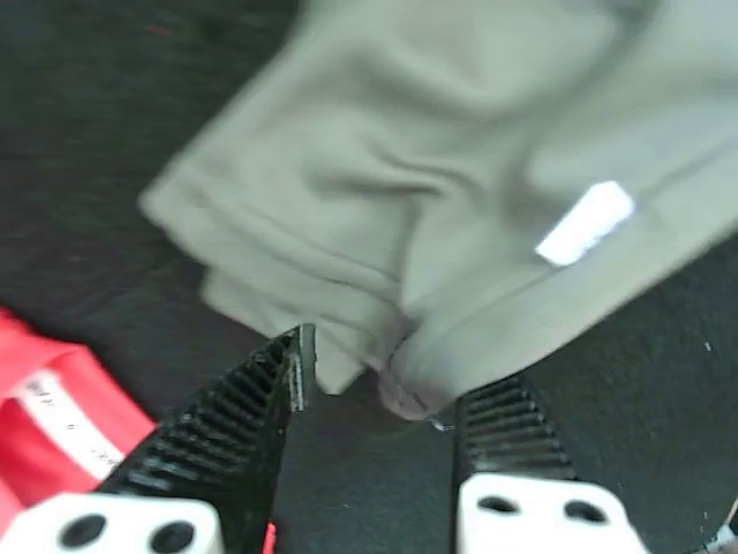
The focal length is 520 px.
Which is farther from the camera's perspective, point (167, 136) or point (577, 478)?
point (167, 136)

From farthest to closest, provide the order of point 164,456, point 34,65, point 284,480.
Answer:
point 284,480 → point 34,65 → point 164,456

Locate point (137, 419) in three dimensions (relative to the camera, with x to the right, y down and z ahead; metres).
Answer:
(-0.083, 0.057, 0.199)

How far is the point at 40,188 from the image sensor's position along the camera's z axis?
17.4 cm

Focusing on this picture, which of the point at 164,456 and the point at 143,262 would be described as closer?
the point at 164,456

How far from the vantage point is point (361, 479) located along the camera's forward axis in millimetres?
241

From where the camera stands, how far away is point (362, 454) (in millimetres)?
235

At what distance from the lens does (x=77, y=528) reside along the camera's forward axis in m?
0.07

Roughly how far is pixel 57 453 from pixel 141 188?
0.335 feet

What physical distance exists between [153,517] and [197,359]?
140 mm

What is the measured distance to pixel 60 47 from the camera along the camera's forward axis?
0.16 metres

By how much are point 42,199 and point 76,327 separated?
0.05 metres

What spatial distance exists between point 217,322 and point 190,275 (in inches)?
0.85

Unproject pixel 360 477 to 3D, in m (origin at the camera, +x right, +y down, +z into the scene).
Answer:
(0.002, 0.095, 0.241)

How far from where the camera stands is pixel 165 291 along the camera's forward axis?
194mm

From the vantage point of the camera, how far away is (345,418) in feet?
0.74

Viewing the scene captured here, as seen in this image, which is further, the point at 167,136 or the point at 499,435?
the point at 167,136

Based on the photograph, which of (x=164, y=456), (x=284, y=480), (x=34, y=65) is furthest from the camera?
(x=284, y=480)

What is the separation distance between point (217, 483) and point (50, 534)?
0.02 m

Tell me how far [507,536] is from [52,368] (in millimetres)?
163

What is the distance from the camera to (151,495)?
78 millimetres

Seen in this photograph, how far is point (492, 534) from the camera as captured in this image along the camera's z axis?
0.07m

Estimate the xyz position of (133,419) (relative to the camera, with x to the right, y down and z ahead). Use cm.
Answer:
(-8.4, 5.6, 19.8)
